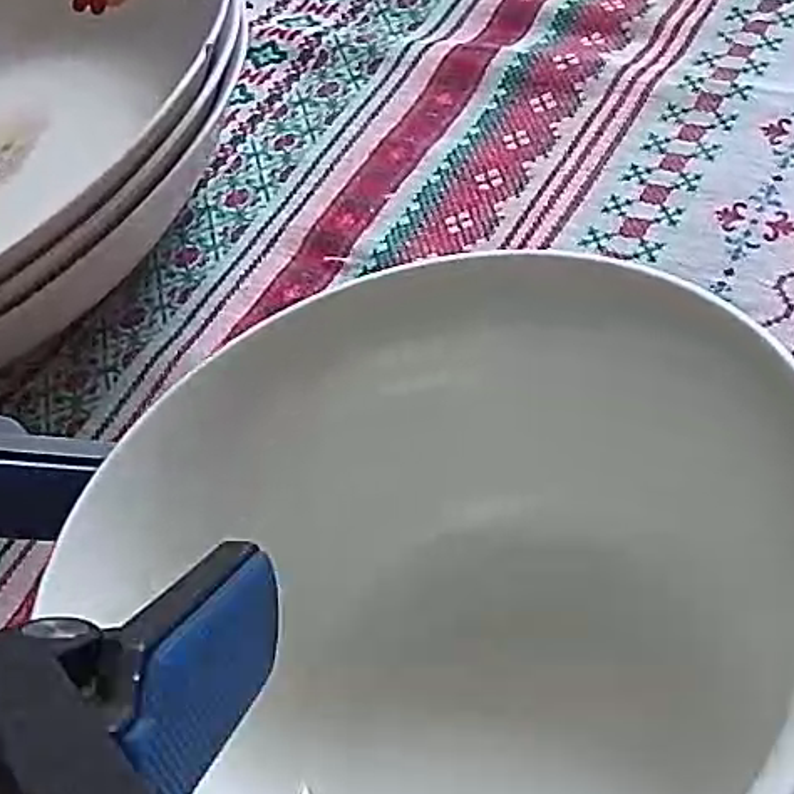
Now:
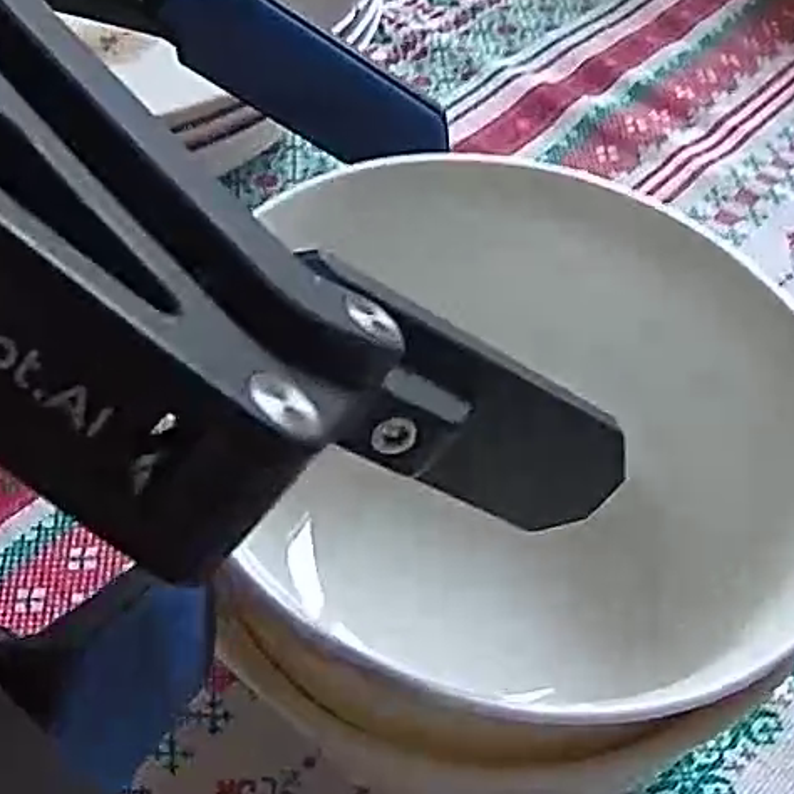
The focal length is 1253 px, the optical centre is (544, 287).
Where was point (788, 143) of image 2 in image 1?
[741, 24]
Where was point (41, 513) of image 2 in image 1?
hidden
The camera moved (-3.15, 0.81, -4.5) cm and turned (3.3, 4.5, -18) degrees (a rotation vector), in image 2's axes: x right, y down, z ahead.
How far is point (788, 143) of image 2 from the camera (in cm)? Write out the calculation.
Same point in image 1: (741, 24)
Lens distortion: small
With the camera's turn undone = (741, 24) rotated by (-3.3, -4.5, 18) degrees = (700, 157)
Shift in x = 700 - 788 = -88 px
Pixels from centre = 700 - 544 = 156 px
Depth = (focal length * move right - pixels from centre * move ahead) / shift = (1253 * (-3.15) - 156 * (-4.5)) / (-88) = (-3946.95 - (-702)) / (-88) = -3244.95 / (-88) = 36.9 cm
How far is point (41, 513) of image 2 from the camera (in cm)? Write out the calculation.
Same point in image 1: hidden, so can't triangulate
Estimated depth: about 25.0 cm
